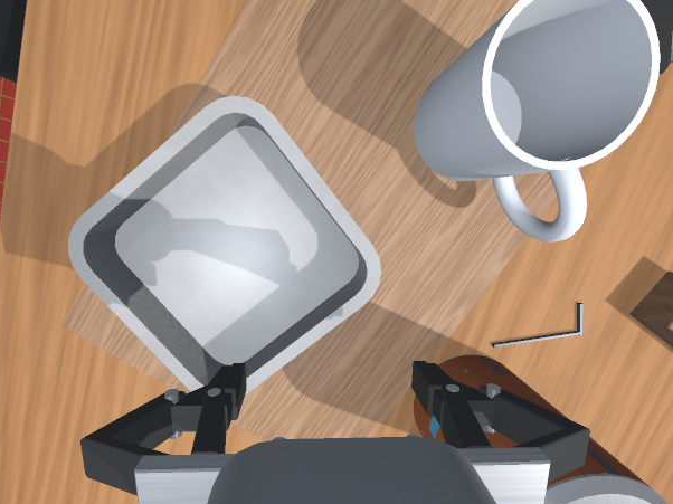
What's the approach distance from the fingertips to point (x=72, y=34) in centimetres? The approach-axis offset between the TCP and point (x=72, y=34) is 7.7 cm.
what sideways move puts the gripper in line with the mug in centimetres? The horizontal offset in the image from the tool tip to the mug is 11.6 cm to the right.
How much distance separates the camera from the tray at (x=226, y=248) in centimetres? Looking through the camera, the tray is about 20.9 cm away.
How far in the gripper's pointing direction does the hex key lie beyond the fingertips in centimetres? The along-axis distance from the fingertips to the hex key works out to 7.4 cm.
